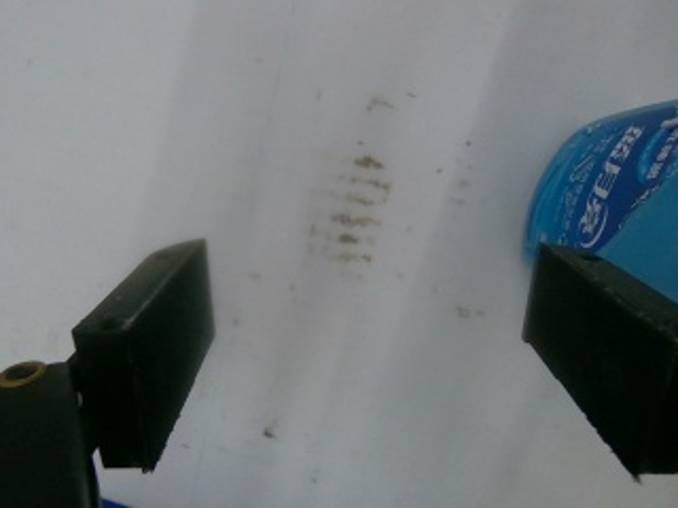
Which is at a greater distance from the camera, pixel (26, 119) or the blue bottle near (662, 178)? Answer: The farther one is pixel (26, 119).
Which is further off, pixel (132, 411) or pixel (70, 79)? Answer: Pixel (70, 79) is further.
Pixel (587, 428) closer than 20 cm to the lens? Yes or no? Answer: No
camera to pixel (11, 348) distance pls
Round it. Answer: I'd estimate 30 cm.
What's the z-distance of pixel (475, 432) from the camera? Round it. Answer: The depth is 28 cm.
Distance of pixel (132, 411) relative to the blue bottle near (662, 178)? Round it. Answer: Just about 17 cm.
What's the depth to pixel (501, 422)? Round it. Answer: It's roughly 28 cm from the lens.
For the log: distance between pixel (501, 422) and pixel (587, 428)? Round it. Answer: Around 5 cm, point to point.
